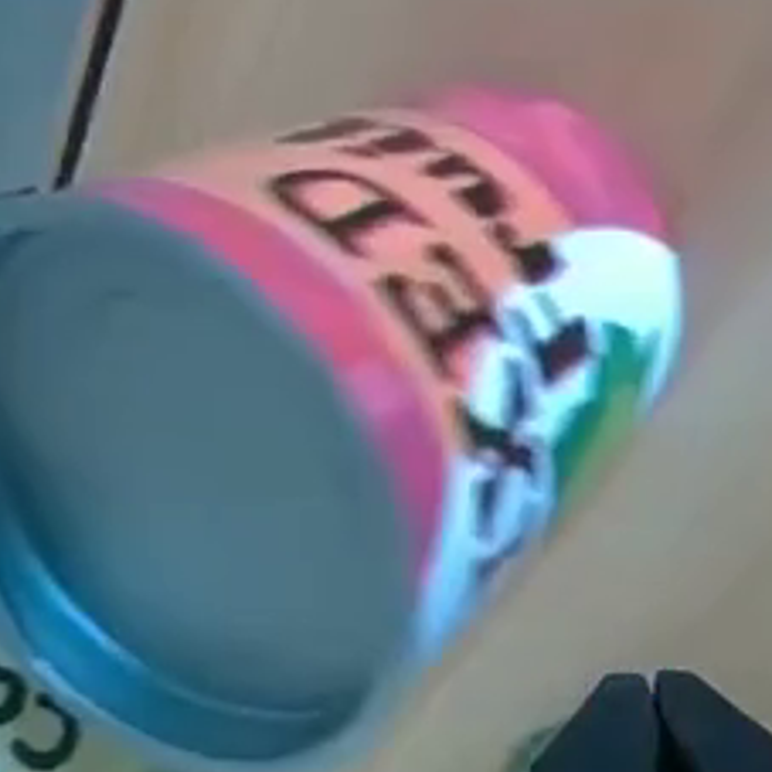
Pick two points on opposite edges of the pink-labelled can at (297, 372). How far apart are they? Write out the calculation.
Actual size: about 6.1 cm
Opposite edges: (242, 144), (383, 722)
Size in the image = sqrt((383 - 242)^2 + (722 - 144)^2) = 595 px
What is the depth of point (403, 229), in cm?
11.2
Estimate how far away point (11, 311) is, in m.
0.113
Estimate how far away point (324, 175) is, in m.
0.113
